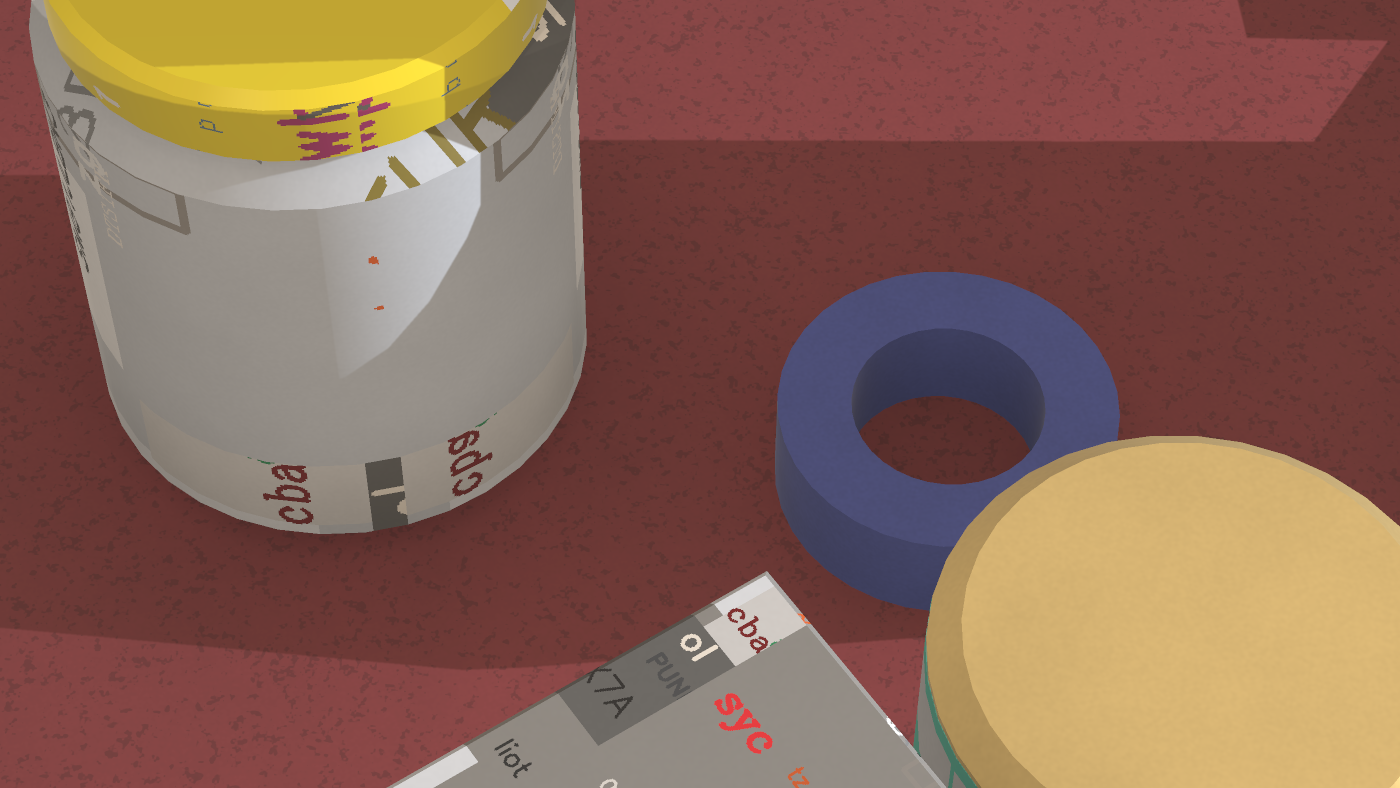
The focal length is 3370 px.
The distance from the camera to the point at <1150, 433> comes out to 0.58 meters.
The distance from the camera to the point at <1048, 17> is 0.63 meters.
Seen from the camera, of the point at <1302, 315> and the point at <1161, 770> the further one is the point at <1302, 315>.
Going straight from the point at <901, 360> to the point at <1161, 770> covers 0.18 meters.
